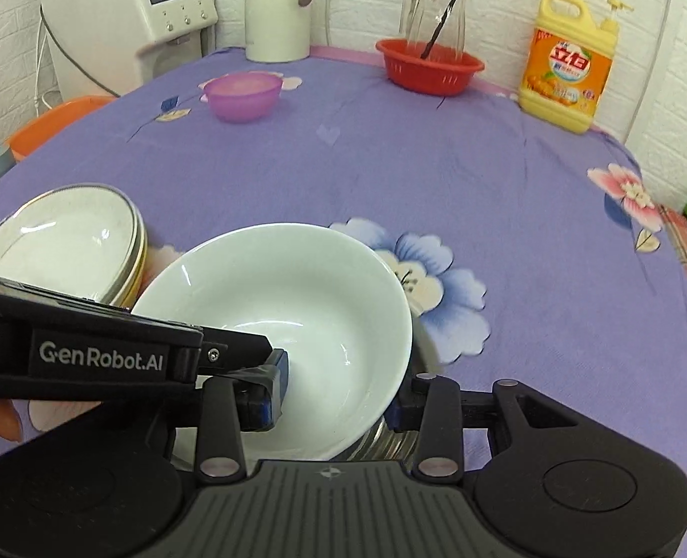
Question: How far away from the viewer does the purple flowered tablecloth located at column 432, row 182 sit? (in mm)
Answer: ~353 mm

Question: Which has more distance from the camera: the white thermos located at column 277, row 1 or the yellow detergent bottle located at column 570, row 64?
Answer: the white thermos

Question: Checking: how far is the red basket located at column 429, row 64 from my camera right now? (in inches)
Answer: ~18.5 in

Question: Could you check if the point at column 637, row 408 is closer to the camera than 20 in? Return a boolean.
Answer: true

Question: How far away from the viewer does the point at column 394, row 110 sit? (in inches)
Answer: ~18.5 in

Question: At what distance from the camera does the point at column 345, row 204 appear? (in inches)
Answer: ~12.5 in

